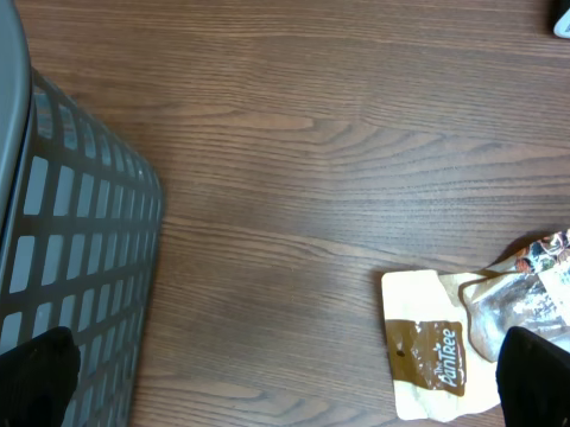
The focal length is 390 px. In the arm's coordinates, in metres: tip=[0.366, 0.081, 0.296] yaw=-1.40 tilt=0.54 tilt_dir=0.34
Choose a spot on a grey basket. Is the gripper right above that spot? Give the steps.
Grey basket: at (25, 195)
Going straight down, the gripper lands at: (295, 270)
Gap right in the image ≈ -0.108 m
Gap up in the image ≈ 0.045 m
Image right, in the arm's axes = (cos(yaw), sin(yaw)) = (cos(-1.40), sin(-1.40)) = (0.170, -0.985)
Image up, in the arm's axes = (-sin(yaw), cos(yaw)) = (0.985, 0.170)
Move = gap right * image right + gap up * image up = -0.108 * (0.170, -0.985) + 0.045 * (0.985, 0.170) = (0.026, 0.114) m
Target = tip + move = (0.366, 0.081) + (0.026, 0.114) = (0.392, 0.195) m
Distance to move = sqrt(0.026^2 + 0.114^2) = 0.117 m
Lined up (within 0.02 m)? 0.117 >= 0.02, so no
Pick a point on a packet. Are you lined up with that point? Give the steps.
Packet: at (548, 292)
Going straight down, the gripper lands at: (295, 270)
Gap right in the image ≈ 0.221 m
Gap up in the image ≈ -0.014 m
Image right, in the arm's axes = (cos(yaw), sin(yaw)) = (cos(-1.40), sin(-1.40)) = (0.170, -0.985)
Image up, in the arm's axes = (-sin(yaw), cos(yaw)) = (0.985, 0.170)
Move = gap right * image right + gap up * image up = 0.221 * (0.170, -0.985) + (-0.014) * (0.985, 0.170) = (0.024, -0.220) m
Target = tip + move = (0.366, 0.081) + (0.024, -0.220) = (0.390, -0.139) m
Distance to move = sqrt(0.024^2 + (-0.220)^2) = 0.221 m
Lined up (within 0.02 m)? 0.221 >= 0.02, so no
